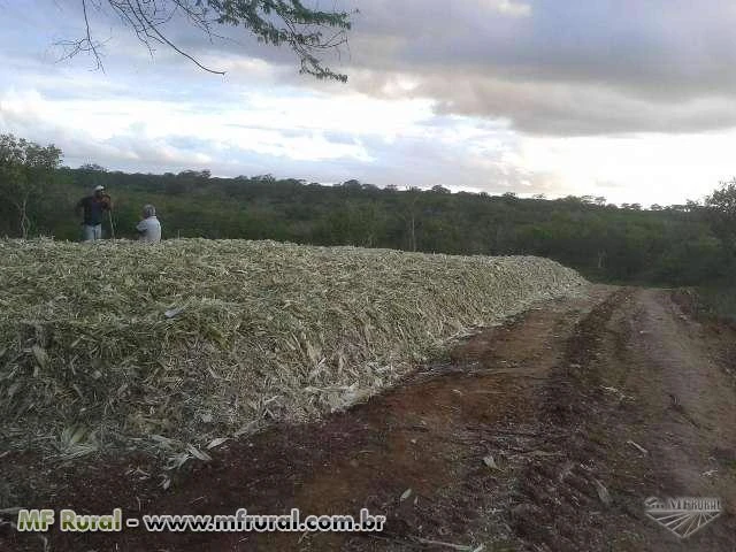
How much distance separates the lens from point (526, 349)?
24.5ft

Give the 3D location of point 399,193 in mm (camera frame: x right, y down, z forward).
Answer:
(2363, -6143, 51156)

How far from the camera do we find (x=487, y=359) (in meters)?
6.73

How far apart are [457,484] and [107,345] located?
7.69 ft

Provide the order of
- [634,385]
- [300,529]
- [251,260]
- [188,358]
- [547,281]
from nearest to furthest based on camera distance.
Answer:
[300,529] → [188,358] → [634,385] → [251,260] → [547,281]

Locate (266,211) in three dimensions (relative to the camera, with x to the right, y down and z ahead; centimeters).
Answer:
(-595, -380, 4003)

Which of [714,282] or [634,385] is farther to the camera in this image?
[714,282]

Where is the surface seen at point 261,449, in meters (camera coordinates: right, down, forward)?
(-0.61, 0.99, 3.91)

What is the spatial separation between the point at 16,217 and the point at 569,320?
1643 cm

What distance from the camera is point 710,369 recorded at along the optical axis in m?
6.98

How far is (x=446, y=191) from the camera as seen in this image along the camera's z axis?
5706cm

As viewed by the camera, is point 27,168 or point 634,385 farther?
point 27,168

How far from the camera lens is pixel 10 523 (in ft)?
10.4

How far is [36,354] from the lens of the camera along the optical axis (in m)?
4.26

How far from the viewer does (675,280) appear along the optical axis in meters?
37.9

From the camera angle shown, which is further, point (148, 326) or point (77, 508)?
point (148, 326)

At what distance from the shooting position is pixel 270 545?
2969 mm

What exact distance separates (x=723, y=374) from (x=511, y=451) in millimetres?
3859

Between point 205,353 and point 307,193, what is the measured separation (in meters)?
47.1

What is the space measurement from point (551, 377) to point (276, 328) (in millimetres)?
2491

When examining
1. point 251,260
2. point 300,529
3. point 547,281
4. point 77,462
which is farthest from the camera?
point 547,281

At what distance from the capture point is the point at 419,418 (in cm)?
461

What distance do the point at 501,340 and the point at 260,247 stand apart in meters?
3.44
